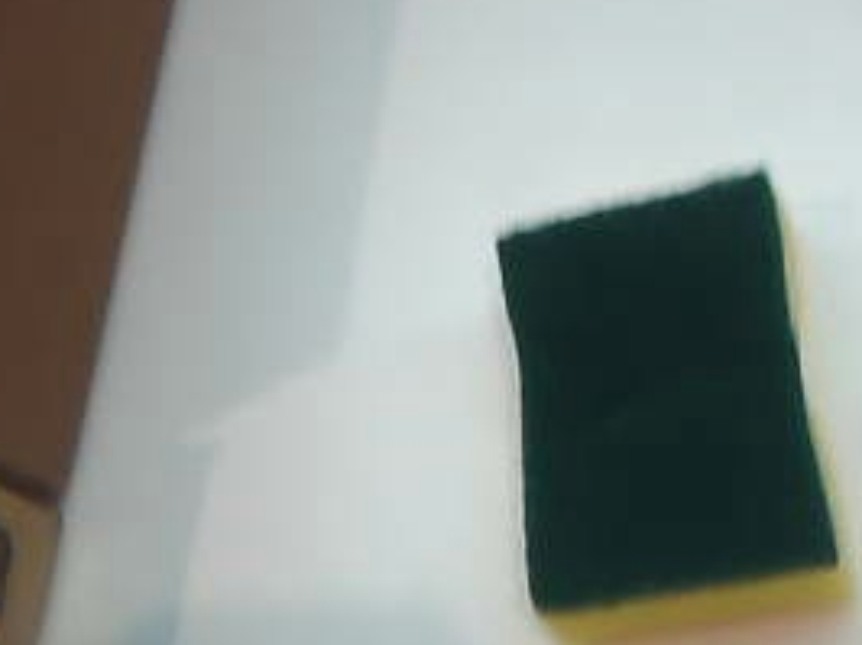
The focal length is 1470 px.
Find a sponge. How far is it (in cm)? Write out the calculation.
Position in the image: (672, 461)
Edges: (619, 206), (695, 624)
Apparent size = sqrt((695 - 619)**2 + (624 - 206)**2) = 425 px
Real size ~ 10.3 cm
Depth = focal length * real size / apparent size = 1470 * 10.3 / 425 = 35.6 cm
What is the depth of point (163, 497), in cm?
40.7
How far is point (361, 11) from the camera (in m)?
0.445
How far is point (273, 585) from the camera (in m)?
0.387
